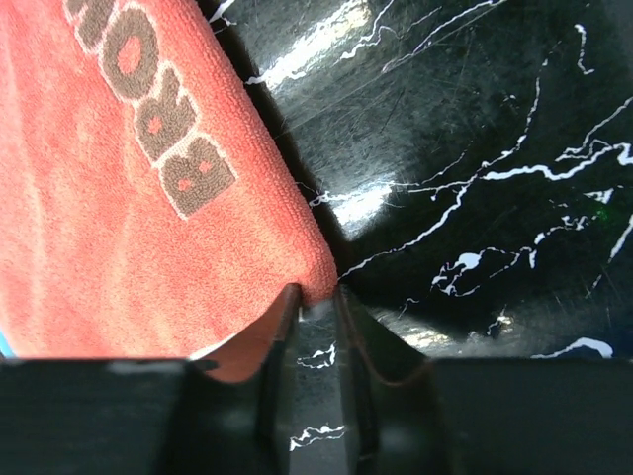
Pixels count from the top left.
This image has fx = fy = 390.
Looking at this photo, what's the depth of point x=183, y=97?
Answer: ~143 mm
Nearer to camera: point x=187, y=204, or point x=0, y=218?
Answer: Point x=187, y=204
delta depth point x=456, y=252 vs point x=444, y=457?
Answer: ~97 mm
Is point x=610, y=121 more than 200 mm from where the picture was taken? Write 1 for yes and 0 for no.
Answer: 0
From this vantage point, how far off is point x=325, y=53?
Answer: ~129 mm
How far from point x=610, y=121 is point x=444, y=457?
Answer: ~112 mm
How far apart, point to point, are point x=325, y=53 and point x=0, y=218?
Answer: ~207 mm
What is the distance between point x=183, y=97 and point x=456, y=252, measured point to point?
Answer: ~113 mm
